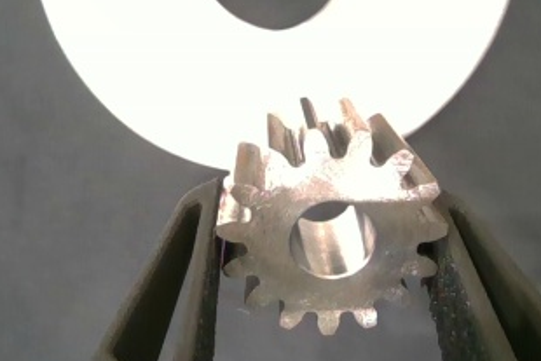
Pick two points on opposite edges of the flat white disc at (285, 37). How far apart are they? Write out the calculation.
Physical span ≈ 13.2 cm
Edges: (56, 37), (493, 37)
Span in pixels = 493 - 56 = 437 px
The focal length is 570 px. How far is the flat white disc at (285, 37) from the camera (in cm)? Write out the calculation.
Distance from the camera = focal length × physical span / span in pixels = 570 × 13.2 / 437 = 17.2 cm
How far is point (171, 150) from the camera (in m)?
0.180
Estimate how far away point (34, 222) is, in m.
0.191
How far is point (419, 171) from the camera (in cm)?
10.0
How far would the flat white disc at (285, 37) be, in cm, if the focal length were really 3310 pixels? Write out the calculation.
Distance from the camera = focal length × physical span / span in pixels = 3310 × 13.2 / 437 = 100.0 cm
